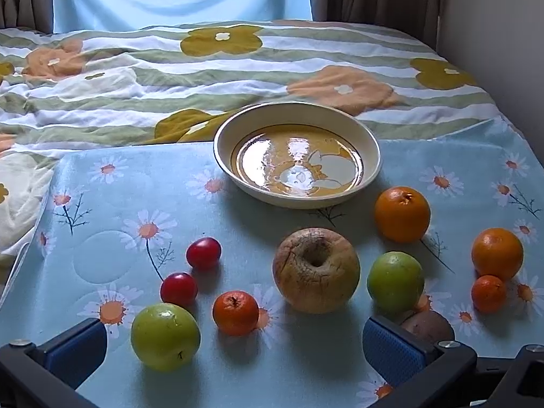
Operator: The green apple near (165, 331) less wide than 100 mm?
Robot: yes
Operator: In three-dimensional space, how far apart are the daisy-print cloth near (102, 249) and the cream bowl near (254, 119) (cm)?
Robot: 26.3 cm
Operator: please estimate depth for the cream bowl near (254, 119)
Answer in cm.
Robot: 52.0 cm
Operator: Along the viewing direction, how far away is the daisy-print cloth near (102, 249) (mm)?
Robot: 406 mm
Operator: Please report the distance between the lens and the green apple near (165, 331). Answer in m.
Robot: 0.287 m
